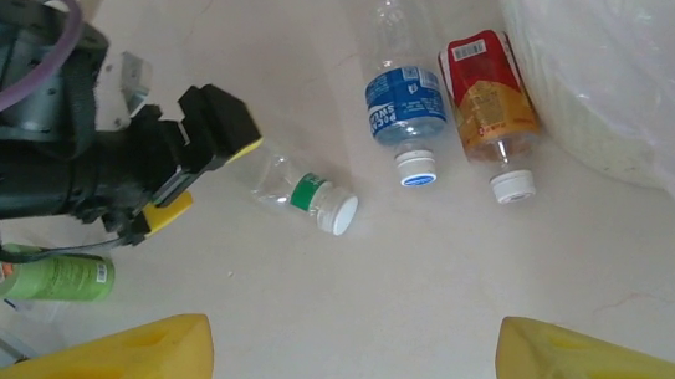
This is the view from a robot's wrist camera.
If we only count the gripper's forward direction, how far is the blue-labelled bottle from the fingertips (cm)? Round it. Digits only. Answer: 30
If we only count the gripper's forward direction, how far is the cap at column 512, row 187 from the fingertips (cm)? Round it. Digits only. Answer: 25
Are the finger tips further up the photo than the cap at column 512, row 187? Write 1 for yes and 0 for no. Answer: 0
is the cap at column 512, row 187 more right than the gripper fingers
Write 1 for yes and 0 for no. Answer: 1
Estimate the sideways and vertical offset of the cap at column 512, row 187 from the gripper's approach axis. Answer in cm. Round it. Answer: right by 12, down by 10
